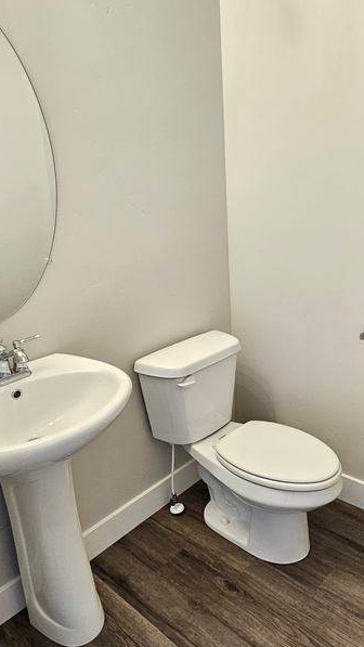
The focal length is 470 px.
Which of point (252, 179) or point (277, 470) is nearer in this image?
point (277, 470)

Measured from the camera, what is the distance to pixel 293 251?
1873 mm

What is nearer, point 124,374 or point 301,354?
point 124,374

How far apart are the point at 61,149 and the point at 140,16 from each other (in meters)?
0.56

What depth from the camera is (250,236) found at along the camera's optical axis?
6.58 feet

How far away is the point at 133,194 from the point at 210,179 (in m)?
0.43

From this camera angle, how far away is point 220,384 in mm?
1849

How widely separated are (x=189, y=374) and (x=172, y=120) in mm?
944

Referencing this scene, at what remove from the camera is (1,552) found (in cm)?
147

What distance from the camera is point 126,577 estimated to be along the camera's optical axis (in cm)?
166

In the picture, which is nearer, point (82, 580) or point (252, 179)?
point (82, 580)

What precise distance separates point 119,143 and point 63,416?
0.92 metres

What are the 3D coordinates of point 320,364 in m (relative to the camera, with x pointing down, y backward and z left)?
(0.17, -1.90, -0.57)

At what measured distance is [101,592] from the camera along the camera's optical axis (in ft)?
5.24

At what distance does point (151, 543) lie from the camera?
71.3 inches

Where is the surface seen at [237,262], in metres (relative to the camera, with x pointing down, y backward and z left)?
(-0.27, -2.09, -0.25)

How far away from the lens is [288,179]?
5.95 ft

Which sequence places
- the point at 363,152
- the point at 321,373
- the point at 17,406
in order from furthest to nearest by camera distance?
the point at 321,373 > the point at 363,152 > the point at 17,406

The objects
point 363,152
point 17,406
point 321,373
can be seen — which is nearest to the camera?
point 17,406

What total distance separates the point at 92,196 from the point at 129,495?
1.15 m

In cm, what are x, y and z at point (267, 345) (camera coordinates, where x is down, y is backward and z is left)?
(10, -208, -38)

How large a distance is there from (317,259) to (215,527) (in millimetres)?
1137

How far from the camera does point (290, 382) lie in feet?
6.64
